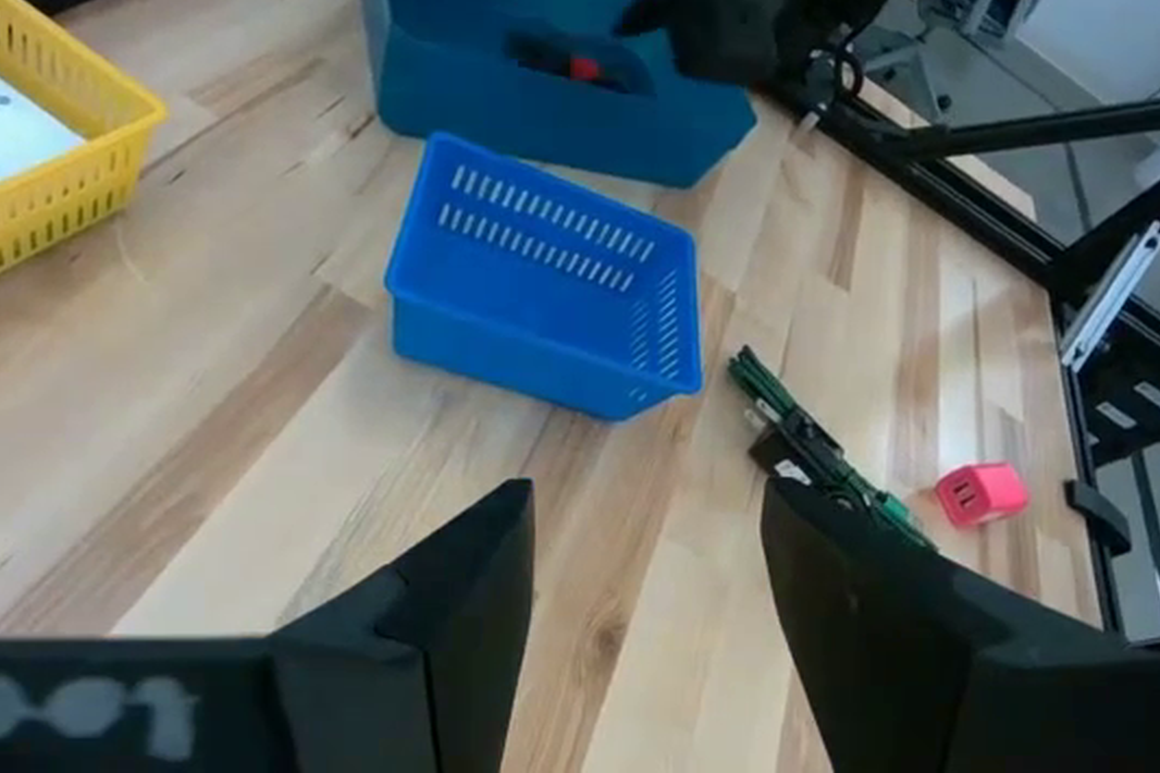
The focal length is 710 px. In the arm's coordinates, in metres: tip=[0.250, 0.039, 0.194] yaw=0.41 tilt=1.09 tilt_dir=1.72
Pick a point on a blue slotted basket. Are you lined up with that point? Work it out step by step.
Blue slotted basket: pixel (543, 284)
Where the gripper would land if it went straight down: (376, 762)
Gap right in the image ≈ 0.045 m
Gap up in the image ≈ 0.250 m
Image right, in the arm's axes = (cos(yaw), sin(yaw)) = (cos(0.41), sin(0.41)) = (0.917, 0.399)
Image up, in the arm's axes = (-sin(yaw), cos(yaw)) = (-0.399, 0.917)
Move = gap right · image right + gap up · image up = 0.045 · (0.917, 0.399) + 0.250 · (-0.399, 0.917) = (-0.058, 0.247) m
Target = tip + move = (0.250, 0.039) + (-0.058, 0.247) = (0.192, 0.286) m
Distance to move = √((-0.058)² + 0.247²) = 0.254 m
Lined up (within 0.02 m)? 0.254 ≥ 0.02, so no
